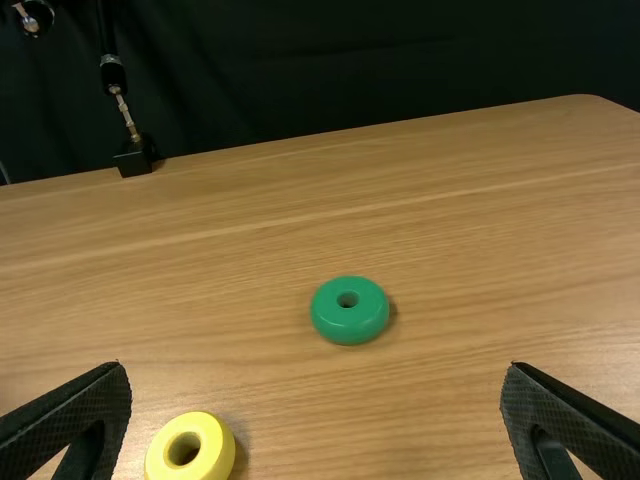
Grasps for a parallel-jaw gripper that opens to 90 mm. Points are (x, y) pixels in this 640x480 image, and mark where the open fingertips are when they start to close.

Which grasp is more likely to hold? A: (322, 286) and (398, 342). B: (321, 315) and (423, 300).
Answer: A

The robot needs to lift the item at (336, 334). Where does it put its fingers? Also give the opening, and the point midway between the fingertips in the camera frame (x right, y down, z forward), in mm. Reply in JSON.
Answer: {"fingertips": [[299, 320], [402, 310]], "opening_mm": 78, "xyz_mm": [28, 56, 292]}

